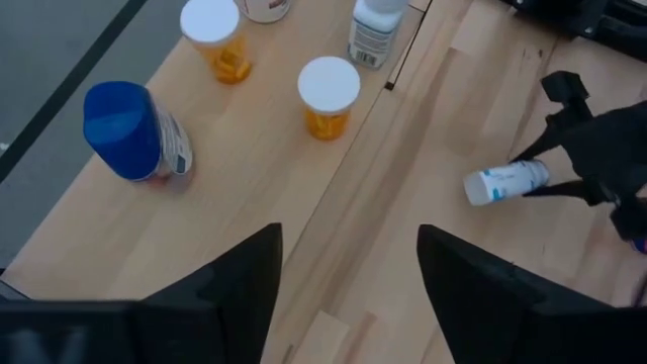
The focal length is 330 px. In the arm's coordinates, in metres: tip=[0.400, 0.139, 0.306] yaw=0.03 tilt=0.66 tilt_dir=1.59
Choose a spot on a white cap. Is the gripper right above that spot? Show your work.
White cap: pixel (329, 77)
Where the gripper would land: (332, 278)
Offset right in the image ≈ -0.007 m
Offset up in the image ≈ 0.131 m
Image right, in the arm's axes = (cos(yaw), sin(yaw)) = (cos(0.03), sin(0.03)) = (1.000, 0.030)
Image up, in the arm's axes = (-sin(yaw), cos(yaw)) = (-0.030, 1.000)
Move = offset right × image right + offset up × image up = -0.007 × (1.000, 0.030) + 0.131 × (-0.030, 1.000) = (-0.011, 0.131) m
Goal = tip + move = (0.400, 0.139) + (-0.011, 0.131) = (0.389, 0.270) m
Length of the move = √((-0.011)² + 0.131²) = 0.131 m
Lined up (within 0.02 m)? 0.131 ≥ 0.02, so no
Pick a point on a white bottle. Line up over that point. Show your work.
White bottle: pixel (382, 16)
Where the gripper would land: (332, 278)
Offset right in the image ≈ 0.034 m
Offset up in the image ≈ 0.186 m
Image right, in the arm's axes = (cos(yaw), sin(yaw)) = (cos(0.03), sin(0.03)) = (1.000, 0.030)
Image up, in the arm's axes = (-sin(yaw), cos(yaw)) = (-0.030, 1.000)
Move = offset right × image right + offset up × image up = 0.034 × (1.000, 0.030) + 0.186 × (-0.030, 1.000) = (0.028, 0.187) m
Goal = tip + move = (0.400, 0.139) + (0.028, 0.187) = (0.428, 0.326) m
Length of the move = √(0.028² + 0.187²) = 0.189 m
Lined up already (within 0.02 m)? 0.189 ≥ 0.02, so no
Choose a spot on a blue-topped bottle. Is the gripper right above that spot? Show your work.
Blue-topped bottle: pixel (135, 135)
Where the gripper would land: (332, 278)
Offset right in the image ≈ -0.127 m
Offset up in the image ≈ 0.075 m
Image right, in the arm's axes = (cos(yaw), sin(yaw)) = (cos(0.03), sin(0.03)) = (1.000, 0.030)
Image up, in the arm's axes = (-sin(yaw), cos(yaw)) = (-0.030, 1.000)
Move = offset right × image right + offset up × image up = -0.127 × (1.000, 0.030) + 0.075 × (-0.030, 1.000) = (-0.129, 0.071) m
Goal = tip + move = (0.400, 0.139) + (-0.129, 0.071) = (0.271, 0.210) m
Length of the move = √((-0.129)² + 0.071²) = 0.147 m
Lined up (within 0.02 m)? 0.147 ≥ 0.02, so no
